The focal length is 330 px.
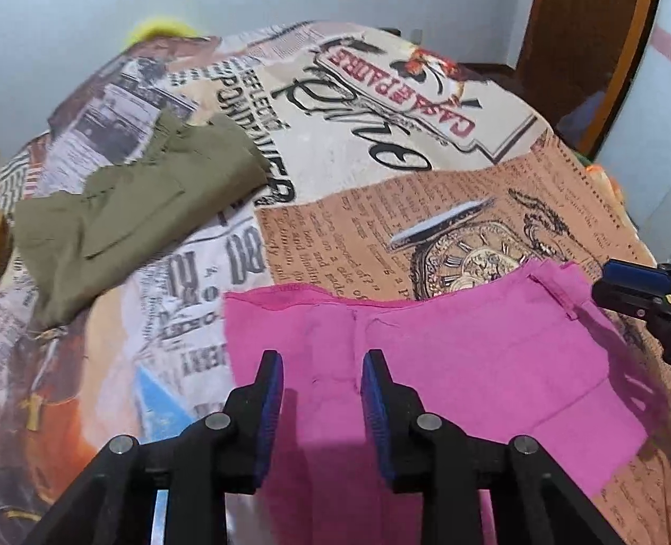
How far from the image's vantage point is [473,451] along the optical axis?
69 mm

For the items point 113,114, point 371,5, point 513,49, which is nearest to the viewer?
point 113,114

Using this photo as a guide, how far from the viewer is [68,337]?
0.23 meters

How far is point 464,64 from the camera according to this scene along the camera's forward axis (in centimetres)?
165.2

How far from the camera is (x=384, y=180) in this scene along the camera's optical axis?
29.8cm

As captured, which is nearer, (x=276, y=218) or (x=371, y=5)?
(x=276, y=218)

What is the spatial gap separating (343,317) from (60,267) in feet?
0.96

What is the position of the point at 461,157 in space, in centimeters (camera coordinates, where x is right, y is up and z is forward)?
(14.5, 13.2, 34.0)

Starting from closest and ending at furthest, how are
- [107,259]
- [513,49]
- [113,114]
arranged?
1. [107,259]
2. [113,114]
3. [513,49]

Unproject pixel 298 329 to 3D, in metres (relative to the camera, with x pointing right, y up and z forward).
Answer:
(-0.020, -0.031, 0.174)

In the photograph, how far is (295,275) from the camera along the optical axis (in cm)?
23.5

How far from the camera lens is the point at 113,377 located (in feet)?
0.58

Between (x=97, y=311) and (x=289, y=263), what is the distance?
0.18 metres

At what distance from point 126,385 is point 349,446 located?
0.477 ft

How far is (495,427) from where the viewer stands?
136mm

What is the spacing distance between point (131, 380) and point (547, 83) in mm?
2349

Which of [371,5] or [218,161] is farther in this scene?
[371,5]

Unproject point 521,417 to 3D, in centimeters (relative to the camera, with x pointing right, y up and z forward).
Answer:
(9.8, -7.5, 13.8)

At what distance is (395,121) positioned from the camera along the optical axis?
1.190 feet

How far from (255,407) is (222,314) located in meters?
0.13

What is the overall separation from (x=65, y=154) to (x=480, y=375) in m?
0.60

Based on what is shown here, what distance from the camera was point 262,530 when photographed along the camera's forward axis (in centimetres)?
11.6

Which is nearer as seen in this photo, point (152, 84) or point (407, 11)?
point (152, 84)
